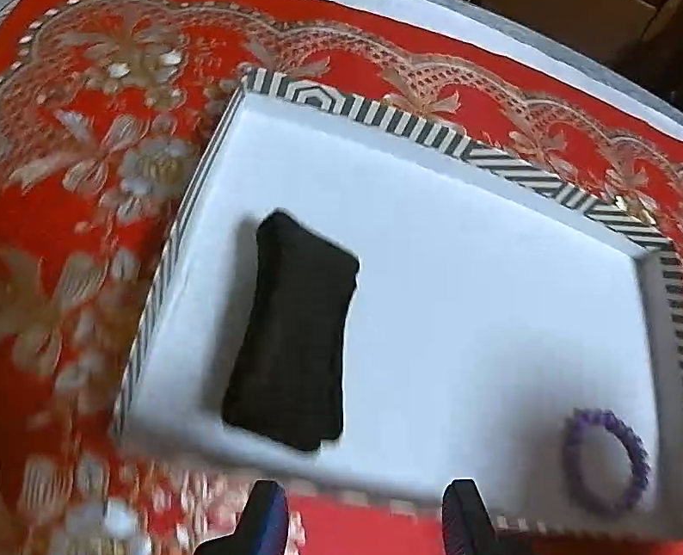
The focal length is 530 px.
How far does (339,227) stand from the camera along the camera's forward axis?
0.990 ft

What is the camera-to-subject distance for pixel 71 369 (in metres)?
0.220

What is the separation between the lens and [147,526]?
0.642 ft

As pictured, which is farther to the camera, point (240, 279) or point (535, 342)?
point (535, 342)

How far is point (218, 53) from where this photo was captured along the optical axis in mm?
357

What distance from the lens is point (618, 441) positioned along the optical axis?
28.7cm

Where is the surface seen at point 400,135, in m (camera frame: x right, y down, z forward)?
(0.037, -0.092, 0.332)

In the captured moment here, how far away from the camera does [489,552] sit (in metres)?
0.085

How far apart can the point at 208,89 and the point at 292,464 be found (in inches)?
9.72

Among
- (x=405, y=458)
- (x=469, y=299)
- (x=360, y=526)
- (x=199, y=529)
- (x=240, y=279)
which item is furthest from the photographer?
(x=469, y=299)

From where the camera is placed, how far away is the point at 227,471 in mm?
194

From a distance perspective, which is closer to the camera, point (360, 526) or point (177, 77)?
point (360, 526)

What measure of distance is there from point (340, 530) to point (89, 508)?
0.114 m

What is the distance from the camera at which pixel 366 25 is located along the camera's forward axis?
0.433 meters

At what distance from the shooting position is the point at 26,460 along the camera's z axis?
0.193 metres

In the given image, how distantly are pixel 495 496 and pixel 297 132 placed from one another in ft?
0.806

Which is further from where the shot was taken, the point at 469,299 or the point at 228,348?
the point at 469,299

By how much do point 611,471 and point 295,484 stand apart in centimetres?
19.3

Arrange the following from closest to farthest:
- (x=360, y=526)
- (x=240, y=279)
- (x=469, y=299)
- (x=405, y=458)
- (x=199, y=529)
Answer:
(x=199, y=529) → (x=360, y=526) → (x=405, y=458) → (x=240, y=279) → (x=469, y=299)

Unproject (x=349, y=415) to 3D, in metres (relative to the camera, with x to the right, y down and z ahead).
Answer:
(0.004, 0.066, 0.247)

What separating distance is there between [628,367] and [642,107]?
391 millimetres

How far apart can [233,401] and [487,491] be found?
137 millimetres

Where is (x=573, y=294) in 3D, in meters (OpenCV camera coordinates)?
(0.157, 0.008, 0.335)
